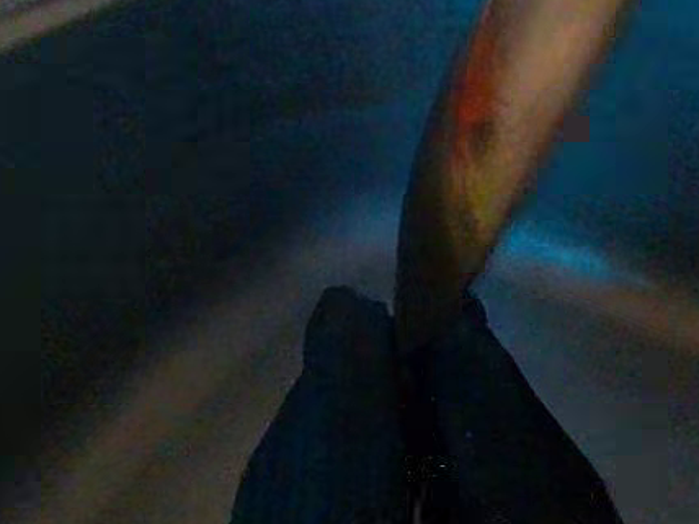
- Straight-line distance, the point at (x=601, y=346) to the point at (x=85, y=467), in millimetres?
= 231
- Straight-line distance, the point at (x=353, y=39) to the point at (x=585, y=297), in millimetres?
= 162
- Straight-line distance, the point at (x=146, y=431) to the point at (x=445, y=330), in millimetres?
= 235
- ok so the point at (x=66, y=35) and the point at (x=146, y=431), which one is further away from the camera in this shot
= point at (x=146, y=431)
